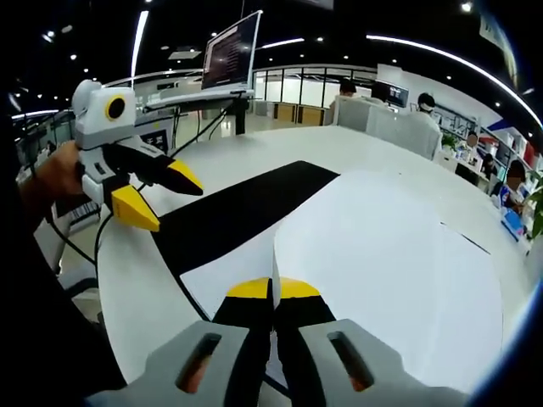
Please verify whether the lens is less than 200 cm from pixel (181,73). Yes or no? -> no
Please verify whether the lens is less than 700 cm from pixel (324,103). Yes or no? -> yes
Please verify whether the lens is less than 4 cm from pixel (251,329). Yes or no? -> no
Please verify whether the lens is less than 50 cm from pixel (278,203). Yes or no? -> yes
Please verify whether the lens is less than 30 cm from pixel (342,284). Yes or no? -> yes
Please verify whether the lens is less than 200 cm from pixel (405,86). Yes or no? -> no
